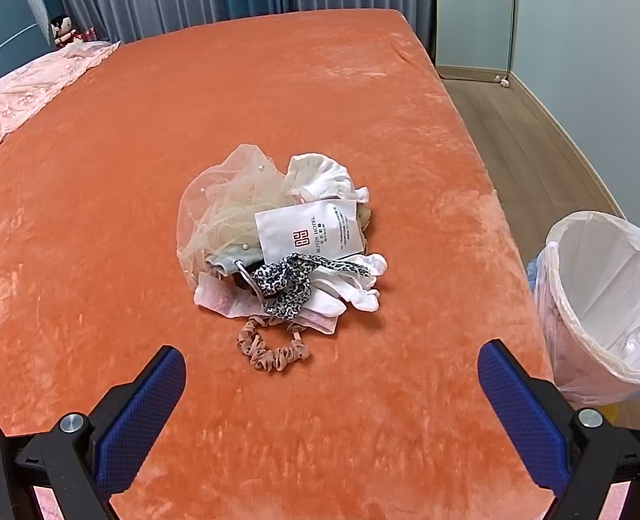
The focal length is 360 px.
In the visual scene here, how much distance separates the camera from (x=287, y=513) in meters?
0.25

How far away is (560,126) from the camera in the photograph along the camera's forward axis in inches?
53.02

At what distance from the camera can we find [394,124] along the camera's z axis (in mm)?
614

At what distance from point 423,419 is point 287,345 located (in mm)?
153

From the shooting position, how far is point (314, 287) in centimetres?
37.0

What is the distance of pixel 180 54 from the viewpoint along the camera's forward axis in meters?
1.09

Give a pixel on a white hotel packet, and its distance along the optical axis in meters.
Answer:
(310, 233), 0.368 meters

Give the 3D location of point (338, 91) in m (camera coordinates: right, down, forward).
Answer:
(0.039, -0.365, 0.721)

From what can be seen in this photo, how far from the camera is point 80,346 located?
36.9 centimetres

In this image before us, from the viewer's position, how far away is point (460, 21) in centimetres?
164.8

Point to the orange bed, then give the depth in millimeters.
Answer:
(154, 141), 669 millimeters

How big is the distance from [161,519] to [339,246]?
33.8 centimetres

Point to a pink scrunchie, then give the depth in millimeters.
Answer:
(275, 356), 340 millimeters

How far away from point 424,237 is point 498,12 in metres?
2.04

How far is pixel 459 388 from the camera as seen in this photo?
0.31 meters

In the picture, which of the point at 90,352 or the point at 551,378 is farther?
the point at 90,352

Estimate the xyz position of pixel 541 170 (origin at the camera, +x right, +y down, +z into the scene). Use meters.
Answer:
(0.921, -0.361, 1.258)

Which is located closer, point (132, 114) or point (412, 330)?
point (412, 330)

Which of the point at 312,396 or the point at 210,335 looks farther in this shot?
the point at 210,335

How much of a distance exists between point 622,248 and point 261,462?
1.809 feet
